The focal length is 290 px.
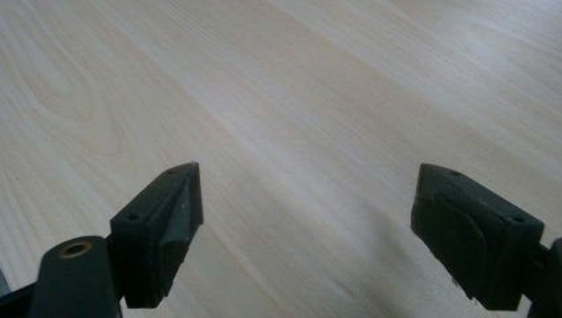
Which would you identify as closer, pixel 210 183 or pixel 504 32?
pixel 210 183

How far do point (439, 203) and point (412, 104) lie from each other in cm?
8.2

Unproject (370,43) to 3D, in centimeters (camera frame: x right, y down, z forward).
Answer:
(5.2, -6.7, 16.7)

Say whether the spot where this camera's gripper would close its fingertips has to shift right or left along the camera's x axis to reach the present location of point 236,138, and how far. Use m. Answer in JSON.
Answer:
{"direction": "left", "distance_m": 0.031}

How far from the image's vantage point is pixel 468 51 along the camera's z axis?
16.1 cm

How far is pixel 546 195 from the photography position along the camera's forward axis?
4.90 inches

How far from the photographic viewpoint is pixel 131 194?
0.441 ft

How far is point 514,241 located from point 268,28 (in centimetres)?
16.1

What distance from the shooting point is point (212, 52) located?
6.67 inches

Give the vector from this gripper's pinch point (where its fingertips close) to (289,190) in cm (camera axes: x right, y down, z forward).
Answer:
(-0.5, 0.8, 1.9)

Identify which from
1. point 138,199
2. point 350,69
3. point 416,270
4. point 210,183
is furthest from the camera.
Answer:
point 350,69

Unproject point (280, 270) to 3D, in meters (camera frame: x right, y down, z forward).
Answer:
(0.000, 0.046, 0.117)

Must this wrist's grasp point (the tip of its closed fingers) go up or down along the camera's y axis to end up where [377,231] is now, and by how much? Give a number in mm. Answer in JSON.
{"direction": "down", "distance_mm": 24}

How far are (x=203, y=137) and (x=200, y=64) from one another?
4.9 centimetres

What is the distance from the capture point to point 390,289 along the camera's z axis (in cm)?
11.2

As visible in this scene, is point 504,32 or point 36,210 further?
point 504,32

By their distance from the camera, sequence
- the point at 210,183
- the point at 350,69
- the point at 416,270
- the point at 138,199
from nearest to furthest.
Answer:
the point at 138,199
the point at 416,270
the point at 210,183
the point at 350,69

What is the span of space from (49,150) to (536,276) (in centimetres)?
19.5

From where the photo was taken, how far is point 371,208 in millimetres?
126

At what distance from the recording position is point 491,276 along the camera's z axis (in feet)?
0.22

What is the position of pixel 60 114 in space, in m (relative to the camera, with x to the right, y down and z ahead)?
(-0.120, -0.024, 0.156)

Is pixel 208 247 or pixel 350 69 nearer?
pixel 208 247

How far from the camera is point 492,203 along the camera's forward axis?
68 millimetres

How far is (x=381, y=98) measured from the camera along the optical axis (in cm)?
15.0

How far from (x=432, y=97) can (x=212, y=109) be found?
115mm

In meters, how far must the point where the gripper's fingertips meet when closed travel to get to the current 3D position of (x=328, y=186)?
0.02
